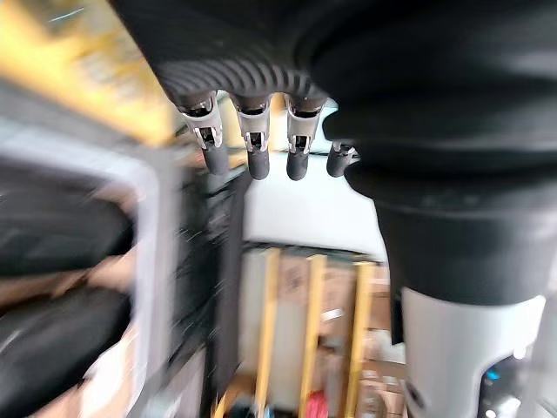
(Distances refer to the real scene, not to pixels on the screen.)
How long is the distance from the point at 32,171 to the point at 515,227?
1.248ft

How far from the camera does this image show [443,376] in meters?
0.06

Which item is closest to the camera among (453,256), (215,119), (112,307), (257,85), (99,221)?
(453,256)

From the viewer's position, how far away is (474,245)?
0.05 meters

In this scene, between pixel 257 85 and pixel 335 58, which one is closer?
pixel 335 58

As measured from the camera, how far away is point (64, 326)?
33.8cm

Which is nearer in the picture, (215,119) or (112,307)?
(215,119)

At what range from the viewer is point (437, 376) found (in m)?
0.07

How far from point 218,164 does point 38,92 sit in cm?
28.2

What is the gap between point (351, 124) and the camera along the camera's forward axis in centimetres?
6.1

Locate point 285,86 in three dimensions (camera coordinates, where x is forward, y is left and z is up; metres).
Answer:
(0.079, 0.000, 0.039)

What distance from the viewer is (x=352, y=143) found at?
0.07 m

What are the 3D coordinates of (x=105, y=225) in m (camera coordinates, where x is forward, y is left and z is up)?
(0.390, 0.265, -0.013)

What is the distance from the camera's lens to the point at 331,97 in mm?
66

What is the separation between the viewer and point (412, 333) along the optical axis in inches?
2.73

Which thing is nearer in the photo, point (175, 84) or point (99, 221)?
point (175, 84)

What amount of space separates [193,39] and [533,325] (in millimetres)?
103

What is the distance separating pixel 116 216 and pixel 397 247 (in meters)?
0.45

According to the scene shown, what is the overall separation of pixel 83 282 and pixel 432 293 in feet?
1.47

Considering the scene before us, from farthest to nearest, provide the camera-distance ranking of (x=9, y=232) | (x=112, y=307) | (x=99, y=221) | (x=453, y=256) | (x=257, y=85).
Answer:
(x=112, y=307) > (x=99, y=221) > (x=9, y=232) > (x=257, y=85) > (x=453, y=256)

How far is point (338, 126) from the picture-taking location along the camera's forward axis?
0.07 meters

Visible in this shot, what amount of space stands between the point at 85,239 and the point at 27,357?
0.475 ft

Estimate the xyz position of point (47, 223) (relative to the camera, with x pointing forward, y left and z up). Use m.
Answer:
(0.297, 0.268, -0.007)
